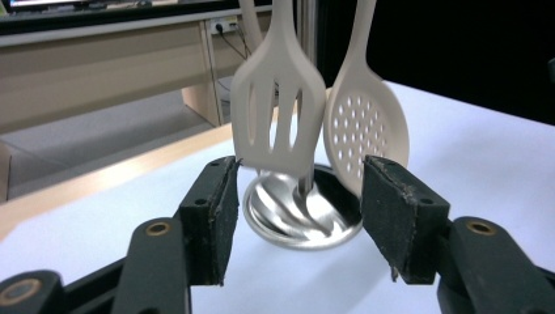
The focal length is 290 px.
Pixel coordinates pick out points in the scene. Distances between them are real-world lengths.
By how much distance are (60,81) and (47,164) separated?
606 millimetres

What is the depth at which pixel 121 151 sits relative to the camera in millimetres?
1724

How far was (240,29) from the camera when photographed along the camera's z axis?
5.529 ft

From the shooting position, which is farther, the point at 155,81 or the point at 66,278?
the point at 155,81

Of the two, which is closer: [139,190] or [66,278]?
[66,278]

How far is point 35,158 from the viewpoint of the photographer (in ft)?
5.478

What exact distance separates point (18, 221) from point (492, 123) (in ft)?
2.287

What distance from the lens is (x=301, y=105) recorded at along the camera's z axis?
21.3 cm

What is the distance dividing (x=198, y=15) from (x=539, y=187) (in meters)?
1.206

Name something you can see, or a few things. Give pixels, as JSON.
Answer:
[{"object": "slotted spatula", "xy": [278, 104]}]

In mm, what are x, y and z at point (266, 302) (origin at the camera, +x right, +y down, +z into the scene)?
(-9, 121, 234)

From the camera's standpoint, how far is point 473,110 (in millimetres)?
524

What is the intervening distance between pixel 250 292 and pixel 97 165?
5.496 feet

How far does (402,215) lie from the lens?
7.7 centimetres

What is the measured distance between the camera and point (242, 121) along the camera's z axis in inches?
8.57

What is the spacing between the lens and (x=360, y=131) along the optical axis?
0.238 metres

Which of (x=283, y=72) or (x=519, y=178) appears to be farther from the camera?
(x=519, y=178)

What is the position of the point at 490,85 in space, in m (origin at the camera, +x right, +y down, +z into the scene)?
(0.807, -0.272, 1.068)
